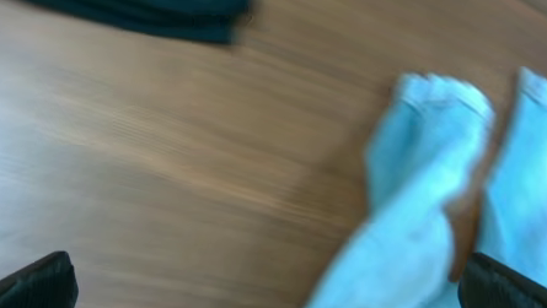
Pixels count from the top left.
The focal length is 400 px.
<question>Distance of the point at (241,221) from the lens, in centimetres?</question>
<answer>roughly 31.8 cm</answer>
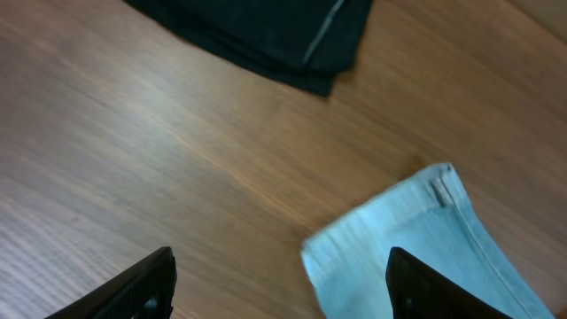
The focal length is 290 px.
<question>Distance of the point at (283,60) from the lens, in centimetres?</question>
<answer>roughly 28.4 cm</answer>
